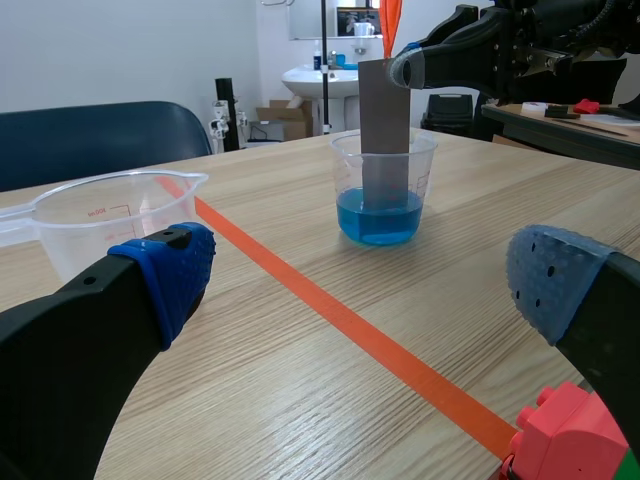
### For this image, determine the depth of point (268, 55). (in m) Tell me briefly.
Roughly 2.50 metres.

### For this image, determine the depth of point (439, 286). (in m) Tell me briefly.
Roughly 0.30 metres.

### For this image, determine the depth of point (45, 443). (in m) Tell me briefly.
Roughly 0.06 metres.

### For this image, determine the depth of point (200, 103). (in m) Tell me briefly.
Roughly 2.19 metres.

